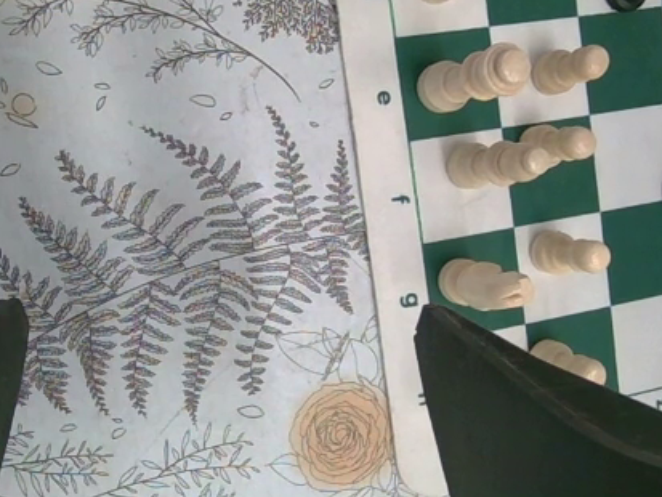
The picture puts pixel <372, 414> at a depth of 25.6 cm.
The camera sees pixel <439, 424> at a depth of 13.9 cm.
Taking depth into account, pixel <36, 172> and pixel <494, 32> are 16.9 cm apart.
